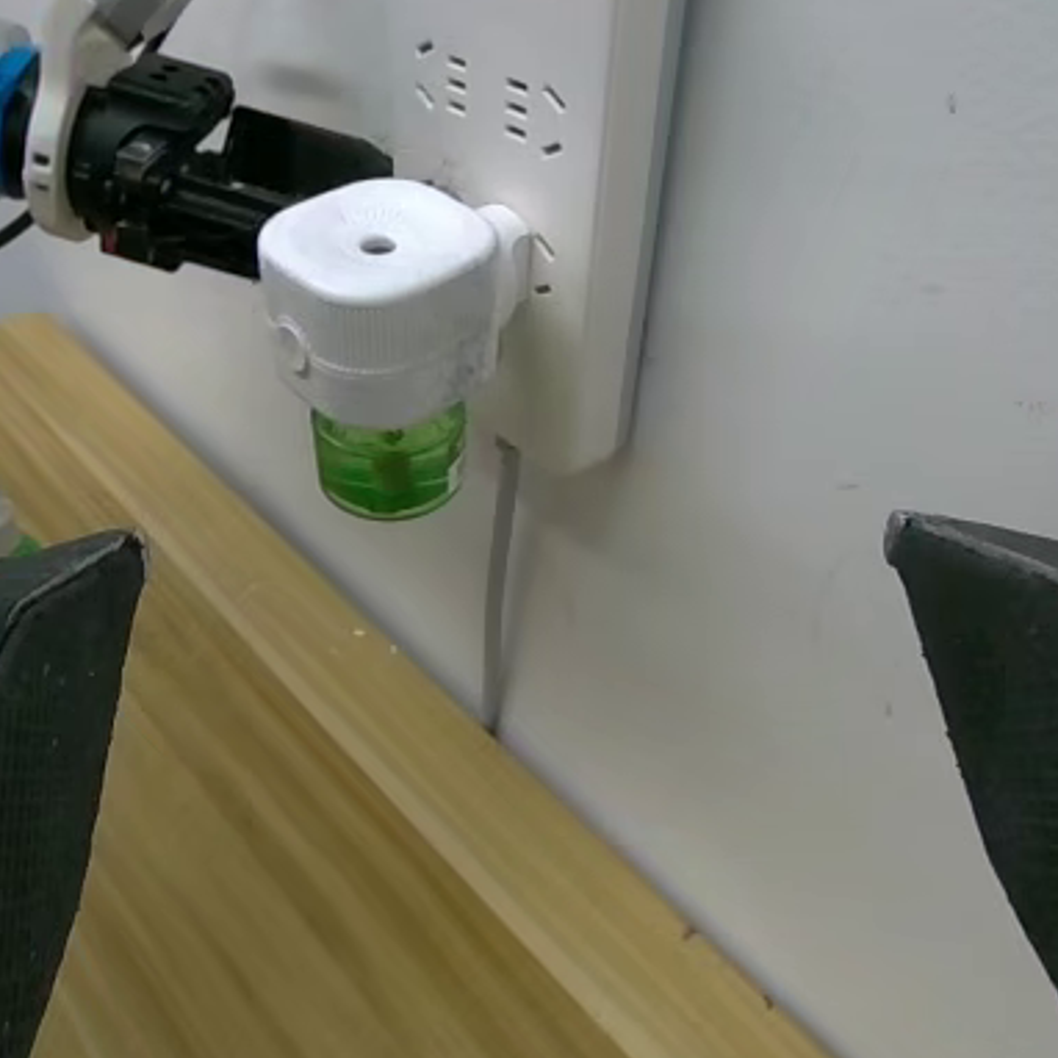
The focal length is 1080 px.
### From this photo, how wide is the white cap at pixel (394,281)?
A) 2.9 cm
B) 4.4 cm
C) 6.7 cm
C) 6.7 cm

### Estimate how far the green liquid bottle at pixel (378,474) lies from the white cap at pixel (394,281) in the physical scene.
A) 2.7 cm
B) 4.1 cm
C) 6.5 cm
C) 6.5 cm

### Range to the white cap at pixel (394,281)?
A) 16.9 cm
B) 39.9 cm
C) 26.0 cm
C) 26.0 cm

